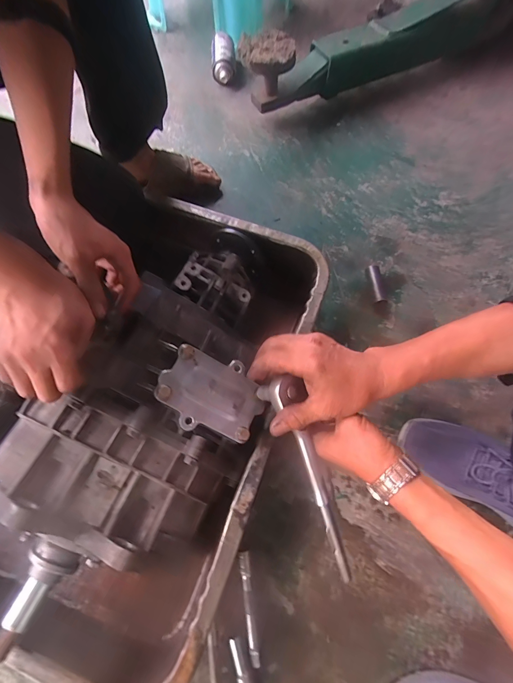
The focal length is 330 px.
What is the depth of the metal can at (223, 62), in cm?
88.1
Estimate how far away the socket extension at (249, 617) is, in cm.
43.2
